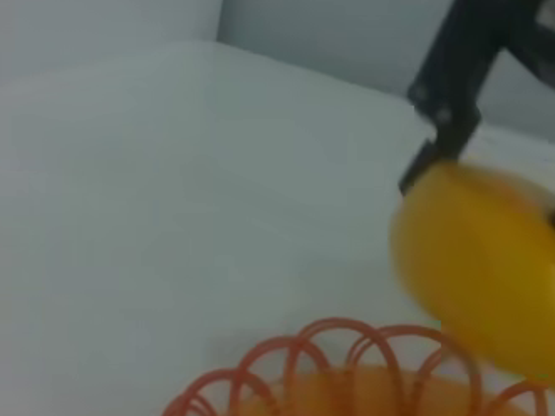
Say the depth of the spot at pixel x=228, y=158.

Approx. 0.678 m

Depth of the spot at pixel x=34, y=296 from the viewer?

Approx. 0.447 m

which one is more distant the spot at pixel x=421, y=17 or the spot at pixel x=277, y=207

The spot at pixel x=421, y=17

At what distance from the camera does the spot at pixel x=49, y=193 appear?

Approx. 0.558 m

How far is the spot at pixel x=354, y=51 from where the picture was taken?

Approx. 0.987 m

is the camera less than 0.3 m away from the spot at pixel x=10, y=366

No

What distance separates the spot at pixel x=10, y=366 from the spot at pixel x=277, y=207?

Approx. 0.255 m

